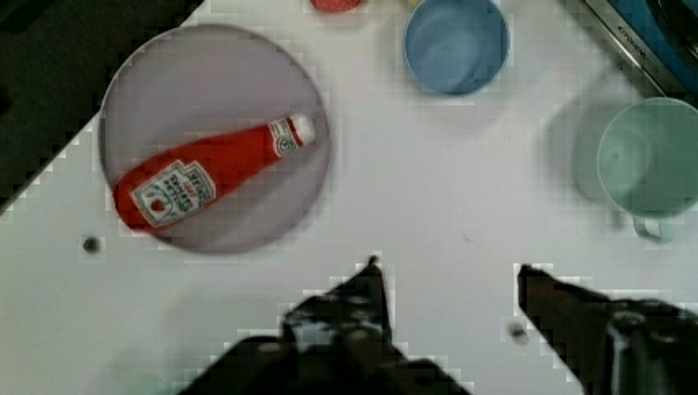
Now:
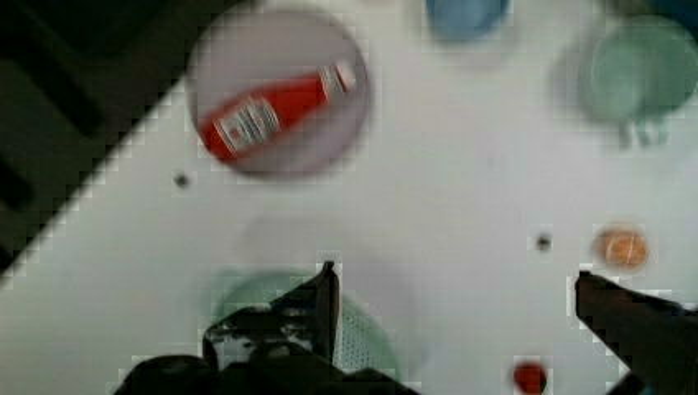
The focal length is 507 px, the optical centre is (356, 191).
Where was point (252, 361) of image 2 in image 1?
on the gripper
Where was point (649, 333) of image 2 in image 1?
on the gripper
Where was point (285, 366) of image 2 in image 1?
on the gripper
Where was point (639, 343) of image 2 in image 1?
on the gripper
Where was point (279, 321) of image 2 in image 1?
on the gripper
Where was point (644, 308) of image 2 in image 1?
on the gripper
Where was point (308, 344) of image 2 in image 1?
on the gripper
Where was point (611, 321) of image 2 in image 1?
on the gripper
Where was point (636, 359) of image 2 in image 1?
on the gripper
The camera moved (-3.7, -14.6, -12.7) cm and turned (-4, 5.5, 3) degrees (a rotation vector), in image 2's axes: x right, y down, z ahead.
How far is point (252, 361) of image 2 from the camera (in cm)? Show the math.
Same point in image 1: it moves with the camera, so can't triangulate
Depth ≈ 10.2 cm
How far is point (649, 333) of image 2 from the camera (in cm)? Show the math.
Same point in image 1: it moves with the camera, so can't triangulate
Depth ≈ 13.1 cm
